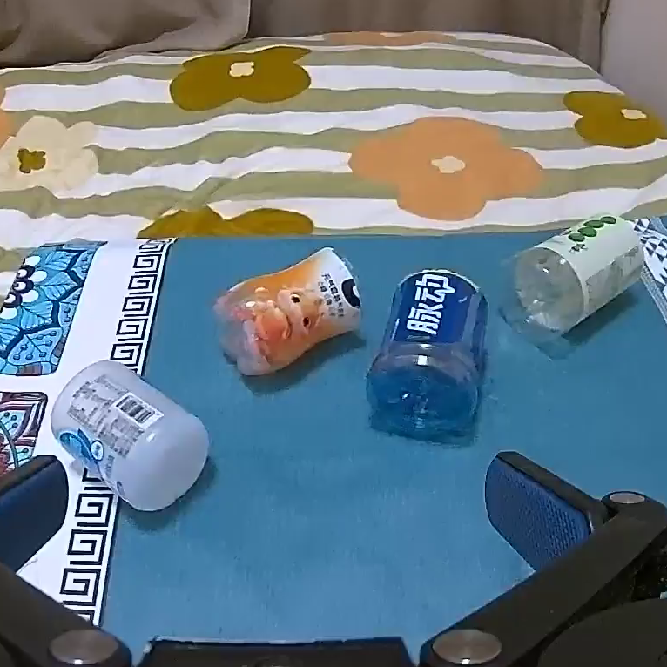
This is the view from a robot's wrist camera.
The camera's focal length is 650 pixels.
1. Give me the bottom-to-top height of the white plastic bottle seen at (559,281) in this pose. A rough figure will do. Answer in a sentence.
As it sits, the white plastic bottle seen at (559,281) is 0.06m tall.
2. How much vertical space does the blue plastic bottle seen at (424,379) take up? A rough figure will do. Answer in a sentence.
As it sits, the blue plastic bottle seen at (424,379) is 0.06m tall.
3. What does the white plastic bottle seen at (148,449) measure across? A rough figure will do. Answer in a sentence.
The span of the white plastic bottle seen at (148,449) from edge to edge is 0.06m.
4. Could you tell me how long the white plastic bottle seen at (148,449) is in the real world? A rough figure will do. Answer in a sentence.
From one end to the other, the white plastic bottle seen at (148,449) is roughly 0.09m.
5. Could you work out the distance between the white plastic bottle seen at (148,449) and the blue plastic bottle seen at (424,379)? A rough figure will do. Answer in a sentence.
In the real scene, the white plastic bottle seen at (148,449) and the blue plastic bottle seen at (424,379) are separated by 0.15m, point to point.
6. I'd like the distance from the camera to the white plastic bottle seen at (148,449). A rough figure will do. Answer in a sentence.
Along the camera's viewing axis, the white plastic bottle seen at (148,449) is 0.32m out.
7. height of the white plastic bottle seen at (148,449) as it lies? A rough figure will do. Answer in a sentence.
As it sits, the white plastic bottle seen at (148,449) is 0.06m tall.
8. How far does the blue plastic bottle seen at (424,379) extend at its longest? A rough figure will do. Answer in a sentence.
From one end to the other, the blue plastic bottle seen at (424,379) is roughly 0.10m.
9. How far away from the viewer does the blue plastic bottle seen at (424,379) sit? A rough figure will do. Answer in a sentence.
From the lens, the blue plastic bottle seen at (424,379) is about 0.35m away.
